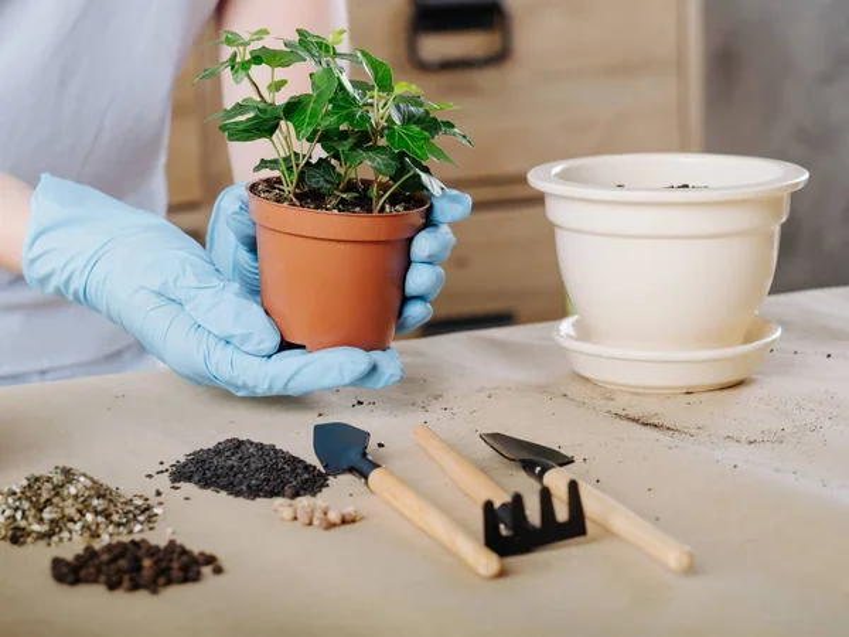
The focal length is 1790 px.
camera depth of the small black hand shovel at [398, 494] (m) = 0.871
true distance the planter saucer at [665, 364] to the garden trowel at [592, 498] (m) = 0.190
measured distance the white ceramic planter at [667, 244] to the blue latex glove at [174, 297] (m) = 0.282
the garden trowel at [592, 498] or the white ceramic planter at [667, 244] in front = garden trowel
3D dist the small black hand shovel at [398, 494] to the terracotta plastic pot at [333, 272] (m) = 0.152
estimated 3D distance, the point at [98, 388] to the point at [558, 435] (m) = 0.273
